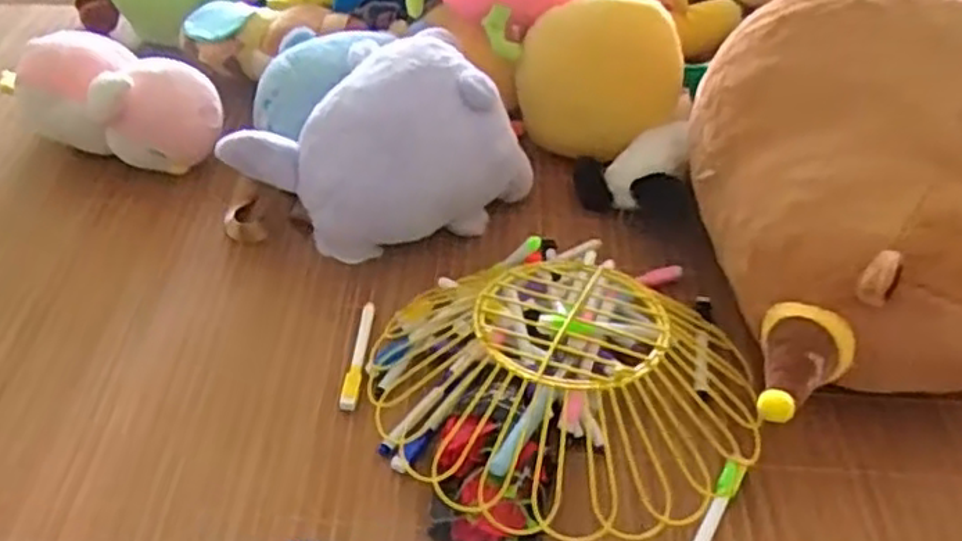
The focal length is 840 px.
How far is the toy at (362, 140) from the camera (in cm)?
75.8
